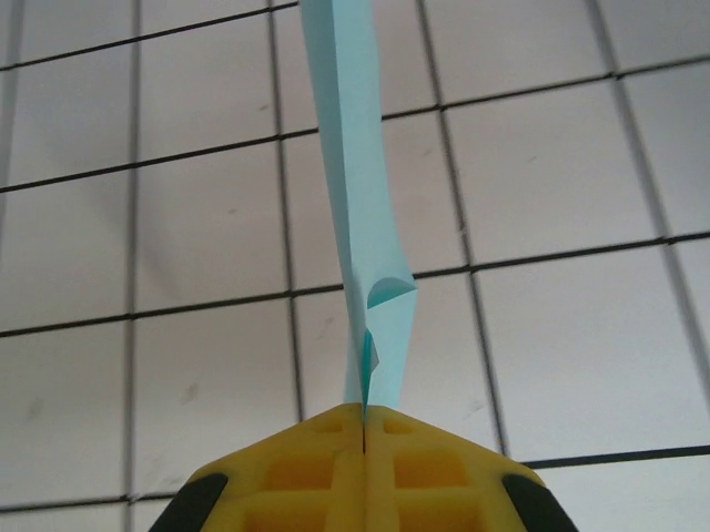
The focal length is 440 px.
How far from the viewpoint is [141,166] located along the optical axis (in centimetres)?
28.5

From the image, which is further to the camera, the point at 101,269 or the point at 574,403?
the point at 101,269

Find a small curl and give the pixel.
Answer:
(391, 290)

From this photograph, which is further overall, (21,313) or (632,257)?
(21,313)

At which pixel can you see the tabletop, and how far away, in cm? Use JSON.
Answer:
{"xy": [555, 344], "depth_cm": 22.0}

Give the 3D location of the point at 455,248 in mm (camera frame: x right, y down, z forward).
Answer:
(56, -11, 240)

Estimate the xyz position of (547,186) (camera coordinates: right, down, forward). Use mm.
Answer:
(107, -45, 240)

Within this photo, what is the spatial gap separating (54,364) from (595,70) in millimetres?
362

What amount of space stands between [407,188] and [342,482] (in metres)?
0.207

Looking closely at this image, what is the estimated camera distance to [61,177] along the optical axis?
29.3 centimetres

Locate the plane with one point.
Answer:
(357,166)

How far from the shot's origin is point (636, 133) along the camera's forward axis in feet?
0.783

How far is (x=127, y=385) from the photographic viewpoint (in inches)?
9.86

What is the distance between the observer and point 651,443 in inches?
8.01

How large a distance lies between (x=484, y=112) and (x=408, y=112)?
0.044 meters

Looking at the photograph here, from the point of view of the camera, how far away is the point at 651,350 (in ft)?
0.698

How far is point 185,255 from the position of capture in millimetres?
264

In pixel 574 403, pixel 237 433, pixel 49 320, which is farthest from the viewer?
pixel 49 320

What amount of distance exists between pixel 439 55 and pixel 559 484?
24.6cm

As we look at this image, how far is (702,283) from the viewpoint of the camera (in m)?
0.216
